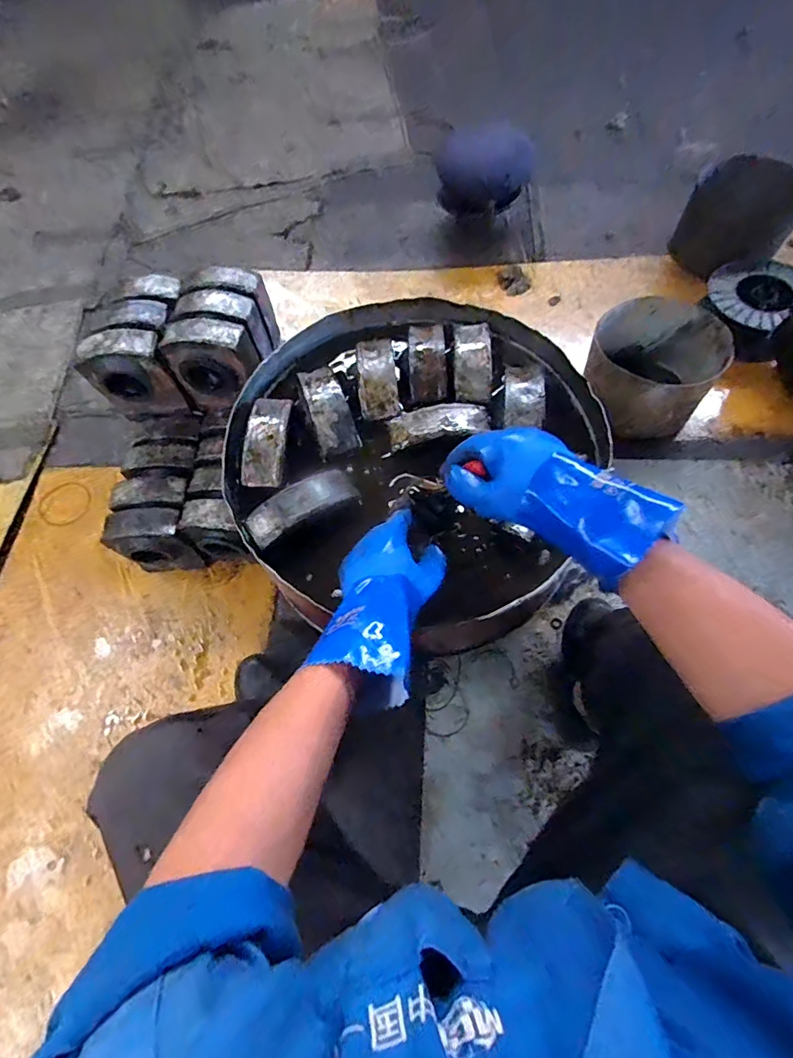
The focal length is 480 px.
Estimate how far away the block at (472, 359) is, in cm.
78.2
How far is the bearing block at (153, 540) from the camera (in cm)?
103.6
